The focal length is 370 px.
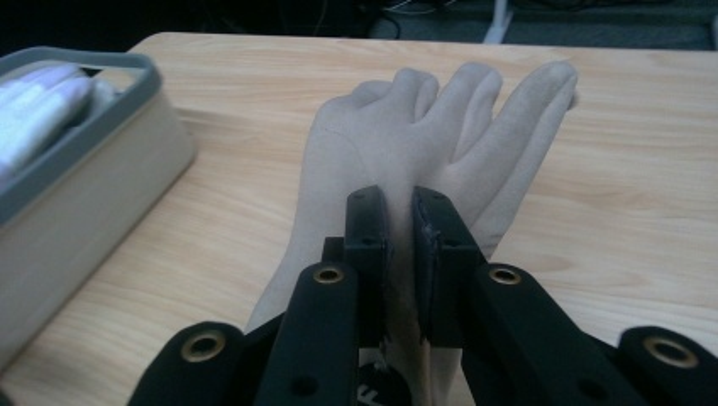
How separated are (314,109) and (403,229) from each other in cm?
27.3

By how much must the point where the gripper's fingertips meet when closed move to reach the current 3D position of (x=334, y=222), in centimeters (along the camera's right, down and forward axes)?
(-1.8, -0.1, 3.4)

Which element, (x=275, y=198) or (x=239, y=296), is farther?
(x=275, y=198)

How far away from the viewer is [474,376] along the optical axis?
0.072 m

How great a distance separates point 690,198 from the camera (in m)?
0.232

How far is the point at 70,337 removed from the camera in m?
0.239

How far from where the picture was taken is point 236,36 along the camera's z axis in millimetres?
495

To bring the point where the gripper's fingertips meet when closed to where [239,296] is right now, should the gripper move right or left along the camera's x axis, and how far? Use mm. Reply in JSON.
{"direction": "left", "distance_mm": 86}

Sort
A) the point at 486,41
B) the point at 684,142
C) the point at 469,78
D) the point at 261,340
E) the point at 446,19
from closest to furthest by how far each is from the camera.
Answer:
1. the point at 261,340
2. the point at 469,78
3. the point at 684,142
4. the point at 486,41
5. the point at 446,19

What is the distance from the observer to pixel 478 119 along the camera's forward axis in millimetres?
146

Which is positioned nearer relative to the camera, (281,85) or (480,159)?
(480,159)

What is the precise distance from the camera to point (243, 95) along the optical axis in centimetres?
39.6

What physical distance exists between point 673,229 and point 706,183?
48 millimetres

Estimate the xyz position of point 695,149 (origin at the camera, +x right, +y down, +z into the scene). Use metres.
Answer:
(0.237, -0.038, 0.256)

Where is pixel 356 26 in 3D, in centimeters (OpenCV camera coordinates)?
(-0.4, -77.7, 159.9)

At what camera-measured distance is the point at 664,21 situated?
4.641 feet

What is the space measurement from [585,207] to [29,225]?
1.145 feet

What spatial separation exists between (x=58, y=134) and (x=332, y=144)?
25.1cm

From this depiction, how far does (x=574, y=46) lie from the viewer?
1.407m

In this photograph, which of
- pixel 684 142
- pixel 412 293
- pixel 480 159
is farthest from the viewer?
pixel 684 142

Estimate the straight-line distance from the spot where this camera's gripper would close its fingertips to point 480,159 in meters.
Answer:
0.049

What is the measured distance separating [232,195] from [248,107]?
0.122m

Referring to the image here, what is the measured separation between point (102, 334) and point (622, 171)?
367mm

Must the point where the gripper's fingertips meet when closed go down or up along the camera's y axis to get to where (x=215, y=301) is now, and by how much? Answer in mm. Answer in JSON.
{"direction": "down", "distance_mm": 56}

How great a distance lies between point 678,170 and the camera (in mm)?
247

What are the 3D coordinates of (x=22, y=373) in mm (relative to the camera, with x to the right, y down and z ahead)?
(-209, 106, 228)

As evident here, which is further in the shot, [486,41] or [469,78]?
[486,41]
